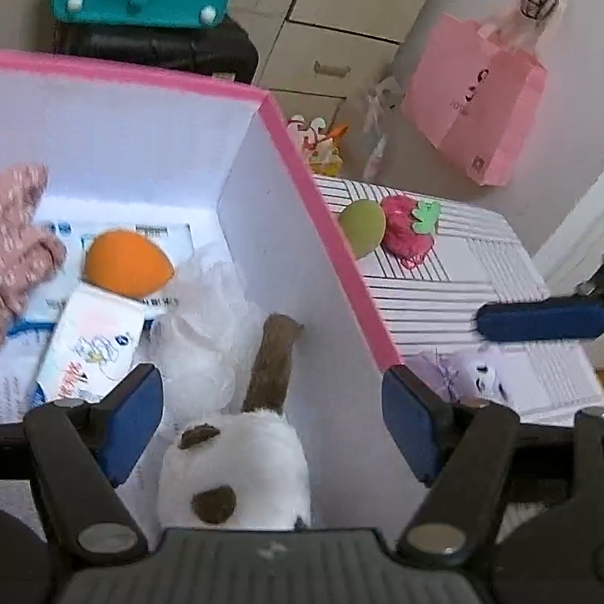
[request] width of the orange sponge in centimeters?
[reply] approx. 4.7 centimeters
